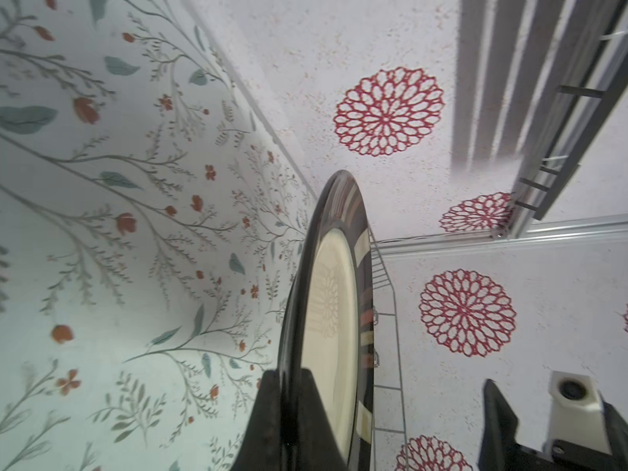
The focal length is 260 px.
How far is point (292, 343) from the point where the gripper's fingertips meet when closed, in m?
0.022

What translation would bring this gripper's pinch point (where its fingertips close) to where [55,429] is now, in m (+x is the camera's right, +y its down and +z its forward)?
(-0.132, 0.050, 0.038)

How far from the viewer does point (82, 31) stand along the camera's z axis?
0.544 feet

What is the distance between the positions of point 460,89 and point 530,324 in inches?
22.20

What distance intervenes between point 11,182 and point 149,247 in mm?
86

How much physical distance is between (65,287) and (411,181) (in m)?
0.593

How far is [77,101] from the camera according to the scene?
6.25 inches

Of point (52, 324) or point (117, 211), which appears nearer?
point (52, 324)

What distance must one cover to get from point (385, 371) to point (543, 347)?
1.160ft

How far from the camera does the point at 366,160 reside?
54.3cm

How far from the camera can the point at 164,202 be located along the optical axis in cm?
21.3

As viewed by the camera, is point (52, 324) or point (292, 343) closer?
point (292, 343)

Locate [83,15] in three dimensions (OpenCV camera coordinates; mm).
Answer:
(-161, -144, 167)

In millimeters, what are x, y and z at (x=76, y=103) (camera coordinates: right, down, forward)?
(-156, -82, 158)

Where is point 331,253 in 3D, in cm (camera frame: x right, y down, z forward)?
(1.2, 1.4, 21.5)

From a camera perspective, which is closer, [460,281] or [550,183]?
[550,183]

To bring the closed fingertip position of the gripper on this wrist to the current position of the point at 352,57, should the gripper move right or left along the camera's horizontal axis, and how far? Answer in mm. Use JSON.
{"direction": "right", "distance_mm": 61}

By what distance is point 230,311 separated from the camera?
27.7 centimetres

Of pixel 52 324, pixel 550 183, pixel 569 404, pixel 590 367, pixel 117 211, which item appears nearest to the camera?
pixel 52 324

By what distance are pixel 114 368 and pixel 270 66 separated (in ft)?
1.254

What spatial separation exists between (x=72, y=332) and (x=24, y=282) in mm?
37

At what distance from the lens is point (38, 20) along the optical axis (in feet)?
0.469

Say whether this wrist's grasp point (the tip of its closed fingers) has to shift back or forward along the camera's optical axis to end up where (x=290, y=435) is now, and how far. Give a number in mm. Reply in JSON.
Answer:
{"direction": "back", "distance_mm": 19}

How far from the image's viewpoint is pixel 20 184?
0.128 metres

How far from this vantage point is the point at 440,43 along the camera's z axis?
13.89 inches

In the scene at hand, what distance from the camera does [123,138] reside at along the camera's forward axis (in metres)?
0.186

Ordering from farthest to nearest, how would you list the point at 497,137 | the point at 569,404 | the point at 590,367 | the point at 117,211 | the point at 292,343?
the point at 590,367 → the point at 497,137 → the point at 569,404 → the point at 117,211 → the point at 292,343
